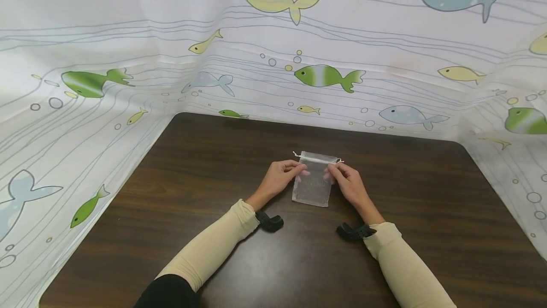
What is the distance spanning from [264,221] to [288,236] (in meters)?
0.071

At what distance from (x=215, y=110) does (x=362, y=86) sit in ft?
1.498

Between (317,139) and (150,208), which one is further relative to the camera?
(317,139)

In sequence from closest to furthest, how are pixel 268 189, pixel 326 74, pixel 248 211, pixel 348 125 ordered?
pixel 248 211
pixel 268 189
pixel 326 74
pixel 348 125

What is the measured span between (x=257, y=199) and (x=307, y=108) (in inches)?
13.40

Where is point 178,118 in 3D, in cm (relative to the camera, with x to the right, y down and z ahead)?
(-34.3, -13.4, 68.5)

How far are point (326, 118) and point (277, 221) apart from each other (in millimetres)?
379

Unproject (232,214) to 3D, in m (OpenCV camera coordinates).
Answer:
(-0.094, 0.140, 0.415)

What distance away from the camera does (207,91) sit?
2.016ft

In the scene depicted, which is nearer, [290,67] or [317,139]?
[290,67]

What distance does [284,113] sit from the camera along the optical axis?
2.089 ft

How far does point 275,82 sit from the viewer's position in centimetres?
54.3

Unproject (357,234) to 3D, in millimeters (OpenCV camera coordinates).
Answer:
(174, 195, 431)

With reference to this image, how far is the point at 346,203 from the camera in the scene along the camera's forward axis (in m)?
0.509

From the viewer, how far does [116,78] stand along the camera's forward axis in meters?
0.453

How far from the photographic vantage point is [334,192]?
0.520 metres

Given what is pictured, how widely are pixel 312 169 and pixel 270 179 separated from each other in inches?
4.95

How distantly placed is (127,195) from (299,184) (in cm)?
42.4

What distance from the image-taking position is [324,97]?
0.565 metres

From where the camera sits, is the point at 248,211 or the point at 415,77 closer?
the point at 248,211

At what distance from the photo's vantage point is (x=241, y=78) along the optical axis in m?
0.555

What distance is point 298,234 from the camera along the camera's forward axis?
17.73 inches

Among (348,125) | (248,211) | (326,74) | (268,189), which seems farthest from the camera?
(348,125)
